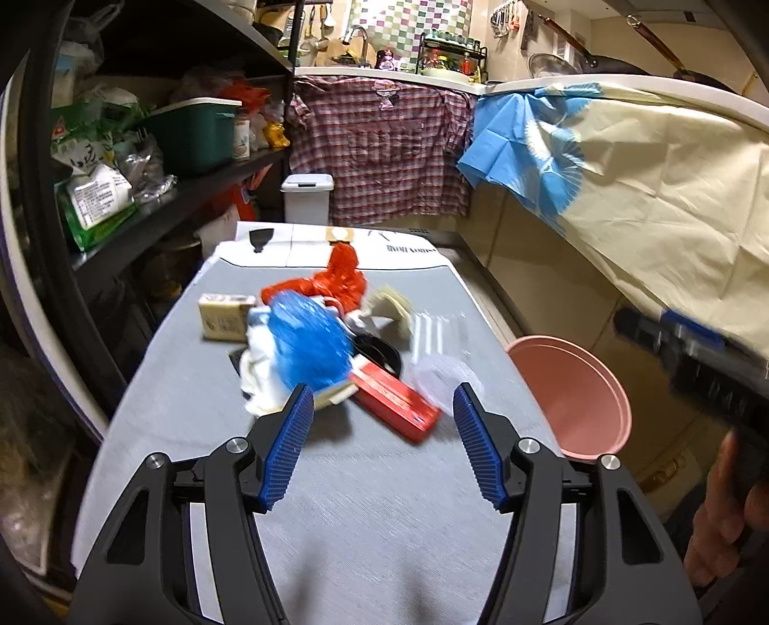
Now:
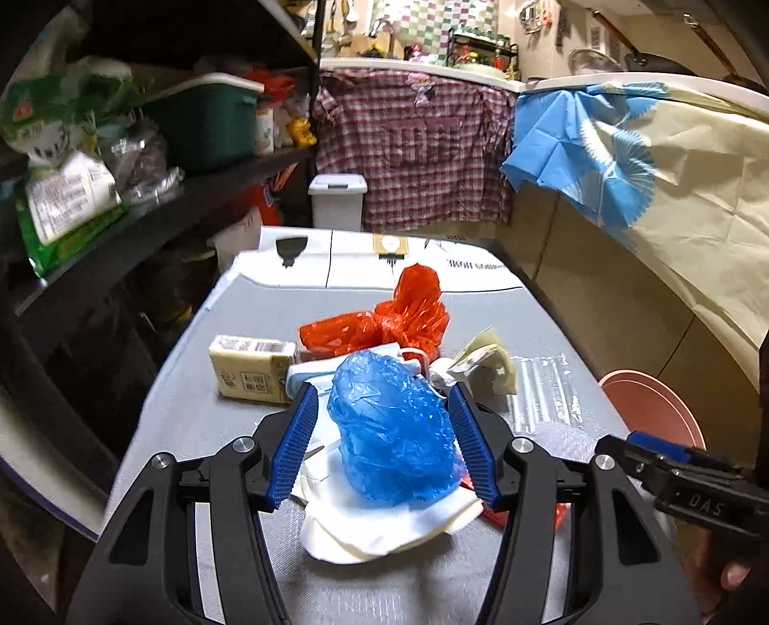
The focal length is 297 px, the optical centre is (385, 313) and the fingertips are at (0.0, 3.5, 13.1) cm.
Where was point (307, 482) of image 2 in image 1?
[255, 380]
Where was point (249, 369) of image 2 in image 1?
[224, 314]
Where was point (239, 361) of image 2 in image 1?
[218, 309]
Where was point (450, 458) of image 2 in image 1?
[343, 361]
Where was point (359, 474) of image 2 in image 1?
[288, 372]
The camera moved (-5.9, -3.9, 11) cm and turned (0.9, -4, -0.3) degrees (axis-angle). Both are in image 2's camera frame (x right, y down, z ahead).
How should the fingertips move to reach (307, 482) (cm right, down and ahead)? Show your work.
Same point in image 1: (255, 380)
Lens distortion: too large to triangulate
Estimated depth ≈ 16.4 cm
Right of the camera ≈ -5.0 cm
Down from the camera ≈ 11.0 cm
Offset = (right, down, depth) − fingertips = (-5.0, 11.0, 16.4) − (0.0, 3.5, 13.1) = (-5.0, 7.5, 3.3) cm
Between the fingers? no
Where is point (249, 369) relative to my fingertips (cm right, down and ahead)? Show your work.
Same point in image 1: (224, 314)
Lens distortion: too large to triangulate
Estimated depth ≈ 21.4 cm
Right of the camera ≈ -10.7 cm
Down from the camera ≈ 4.4 cm
Offset = (right, down, depth) − fingertips = (-10.7, 4.4, 21.4) − (0.0, 3.5, 13.1) = (-10.7, 0.9, 8.3) cm
Between the fingers? no
